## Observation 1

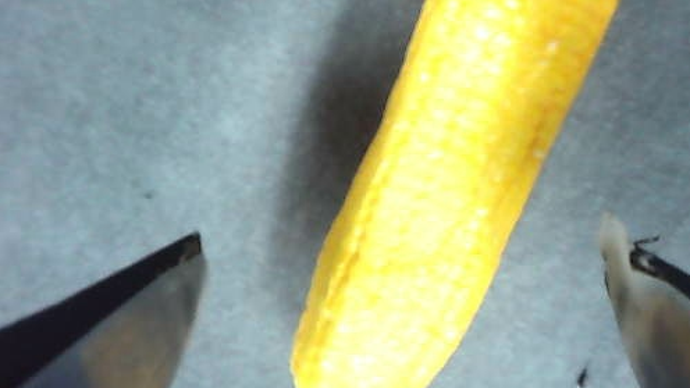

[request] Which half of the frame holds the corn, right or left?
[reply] Right.
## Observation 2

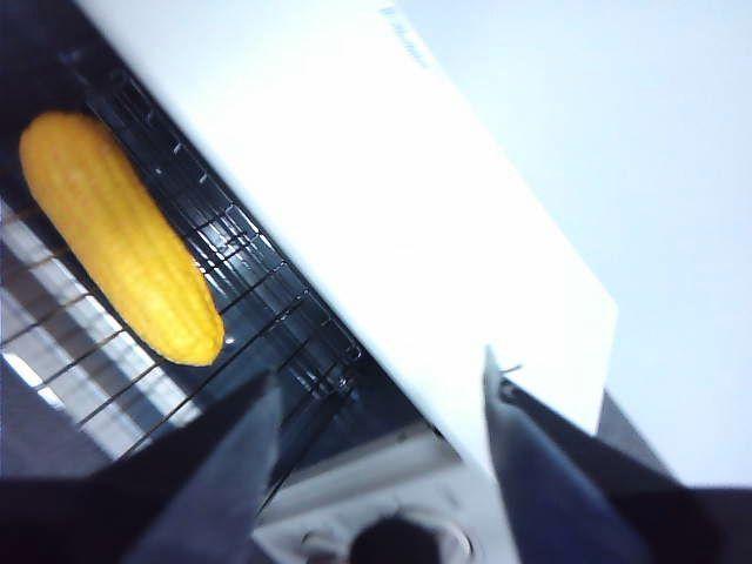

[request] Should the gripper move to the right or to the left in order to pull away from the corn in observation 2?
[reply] Right.
